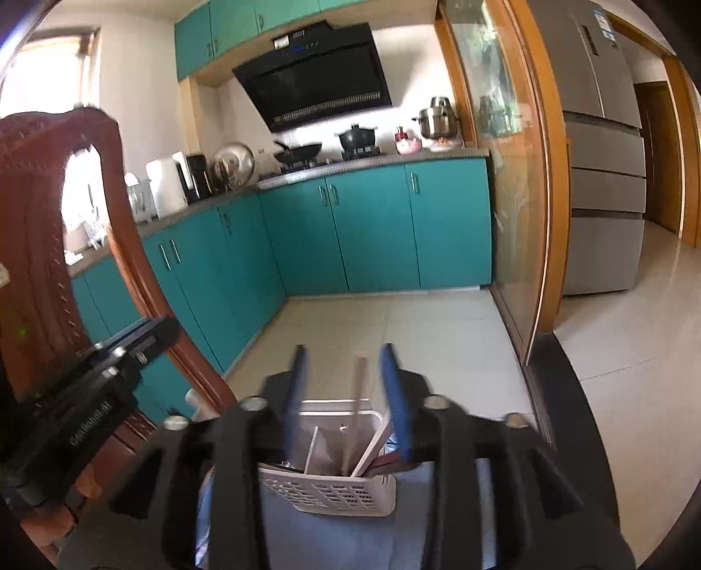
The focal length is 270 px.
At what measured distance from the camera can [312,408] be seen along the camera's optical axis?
0.822 feet

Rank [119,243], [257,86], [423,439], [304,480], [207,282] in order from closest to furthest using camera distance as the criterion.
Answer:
[423,439] < [304,480] < [119,243] < [207,282] < [257,86]

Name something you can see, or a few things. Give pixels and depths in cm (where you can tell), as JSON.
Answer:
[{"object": "blue cloth", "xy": [351, 544]}, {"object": "pale chopstick", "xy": [356, 412], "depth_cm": 23.6}]

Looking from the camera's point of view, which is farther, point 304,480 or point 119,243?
point 119,243

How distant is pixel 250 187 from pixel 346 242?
634 mm

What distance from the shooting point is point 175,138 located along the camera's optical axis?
4.403ft

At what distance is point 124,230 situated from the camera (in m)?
0.232

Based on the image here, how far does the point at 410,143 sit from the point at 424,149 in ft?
0.265

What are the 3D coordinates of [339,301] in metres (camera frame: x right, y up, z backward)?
(-0.042, -0.108, -1.640)

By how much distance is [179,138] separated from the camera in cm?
138.3

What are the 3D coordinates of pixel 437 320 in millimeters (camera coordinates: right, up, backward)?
(452, -184, -1294)

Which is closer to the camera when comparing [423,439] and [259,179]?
[423,439]

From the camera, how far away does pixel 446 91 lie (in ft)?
4.487

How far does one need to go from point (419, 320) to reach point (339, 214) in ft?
2.281

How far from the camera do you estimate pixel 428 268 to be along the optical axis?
144.7 centimetres

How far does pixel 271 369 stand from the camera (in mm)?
1179

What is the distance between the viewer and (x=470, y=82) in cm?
106.2

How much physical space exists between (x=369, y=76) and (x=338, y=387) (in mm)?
1718
